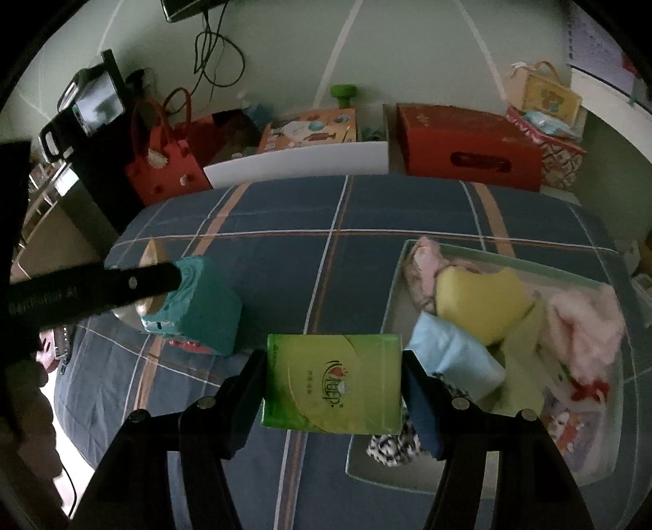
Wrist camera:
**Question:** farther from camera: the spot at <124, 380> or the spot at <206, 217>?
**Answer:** It would be the spot at <206, 217>.

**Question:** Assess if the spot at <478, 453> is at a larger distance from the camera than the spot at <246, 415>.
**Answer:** no

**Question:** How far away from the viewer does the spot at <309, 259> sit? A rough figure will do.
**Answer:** About 30 cm.

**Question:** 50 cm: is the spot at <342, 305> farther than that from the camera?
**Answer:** no

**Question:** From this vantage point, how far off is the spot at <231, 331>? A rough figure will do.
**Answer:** Roughly 25 cm.

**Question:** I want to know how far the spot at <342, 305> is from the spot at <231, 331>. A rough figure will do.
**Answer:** Roughly 12 cm.

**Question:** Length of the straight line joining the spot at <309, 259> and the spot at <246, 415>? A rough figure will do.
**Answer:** 23 cm or so.

